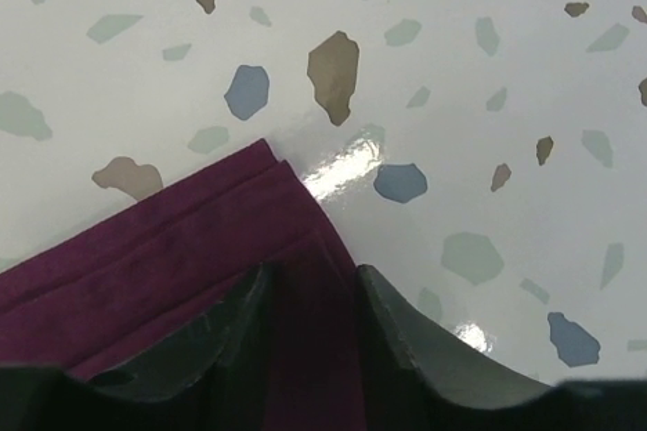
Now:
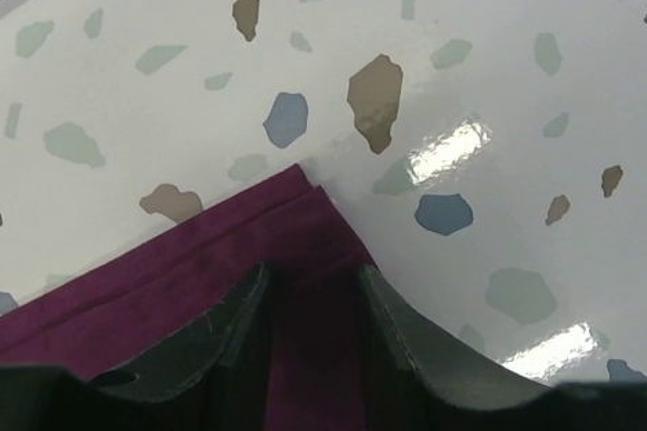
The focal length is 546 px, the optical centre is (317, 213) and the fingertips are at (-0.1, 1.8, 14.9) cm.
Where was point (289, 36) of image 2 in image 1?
[249, 10]
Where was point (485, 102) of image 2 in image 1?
[435, 78]
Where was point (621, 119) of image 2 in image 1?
[550, 95]
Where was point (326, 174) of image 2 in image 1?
[290, 147]
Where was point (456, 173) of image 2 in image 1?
[411, 144]
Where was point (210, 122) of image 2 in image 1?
[169, 93]
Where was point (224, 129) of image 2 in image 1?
[184, 100]
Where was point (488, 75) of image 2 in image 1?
[436, 53]
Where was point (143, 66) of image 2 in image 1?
[95, 35]
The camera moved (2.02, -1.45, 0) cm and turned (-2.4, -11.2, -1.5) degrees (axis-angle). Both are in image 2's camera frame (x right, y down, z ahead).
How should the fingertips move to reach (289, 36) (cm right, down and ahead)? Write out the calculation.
In image 1: (249, 10)
Lens distortion: small
Corrected for the turn = (249, 10) rotated by (2.4, 11.2, 1.5) degrees = (362, -16)
Parallax in x = 362 - 289 = 73 px
Pixels from centre = 362 - 317 = 45 px
Depth = (focal length * move right - pixels from centre * move ahead) / parallax = (546 * 2.02 - 45 * 0) / 73 = (1102.92 - 0) / 73 = 1102.92 / 73 = 15.1 cm
Right of the camera = (x - centre x) * depth / focal length = (289 - 317) * 15.1 / 546 = -0.8 cm
Down from the camera = (y - centre y) * depth / focal length = (36 - 213) * 15.1 / 546 = -4.9 cm
Offset = (right, down, depth) - fingertips = (-0.8, -4.9, 15.1) - (-0.1, 1.8, 14.9) = (-0.7, -6.7, 0.2) cm
Between the fingers? no
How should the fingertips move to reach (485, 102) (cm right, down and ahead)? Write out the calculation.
In image 1: (435, 78)
Lens distortion: small
Corrected for the turn = (435, 78) rotated by (2.4, 11.2, 1.5) degrees = (560, 48)
Parallax in x = 560 - 485 = 75 px
Pixels from centre = 560 - 317 = 243 px
Depth = (focal length * move right - pixels from centre * move ahead) / parallax = (546 * 2.02 - 243 * 0) / 75 = (1102.92 - 0) / 75 = 1102.92 / 75 = 14.7 cm
Right of the camera = (x - centre x) * depth / focal length = (485 - 317) * 14.7 / 546 = 4.5 cm
Down from the camera = (y - centre y) * depth / focal length = (102 - 213) * 14.7 / 546 = -3.0 cm
Offset = (right, down, depth) - fingertips = (4.5, -3.0, 14.7) - (-0.1, 1.8, 14.9) = (4.6, -4.8, -0.2) cm
Between the fingers? no
